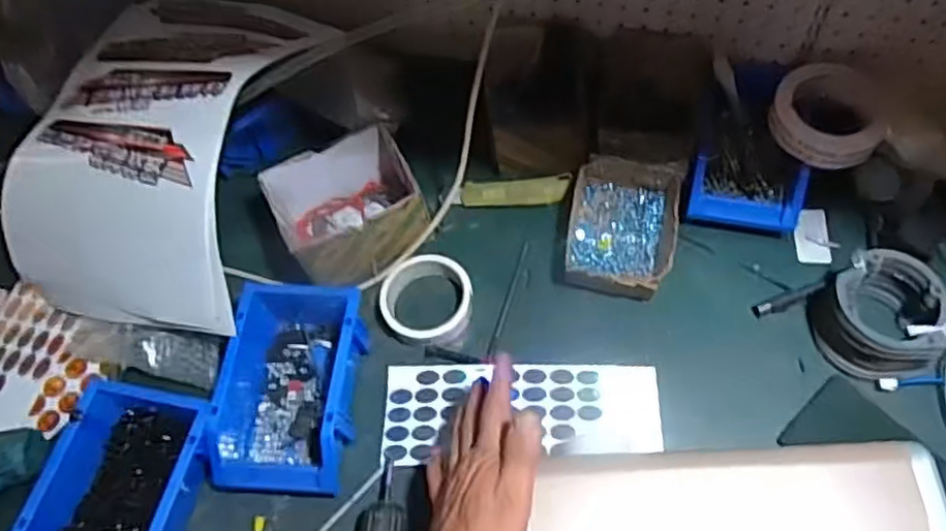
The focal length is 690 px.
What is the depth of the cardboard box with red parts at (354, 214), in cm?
72.4
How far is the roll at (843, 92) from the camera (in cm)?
69.7
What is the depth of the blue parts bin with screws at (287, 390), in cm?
65.2
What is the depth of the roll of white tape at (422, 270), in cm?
70.7
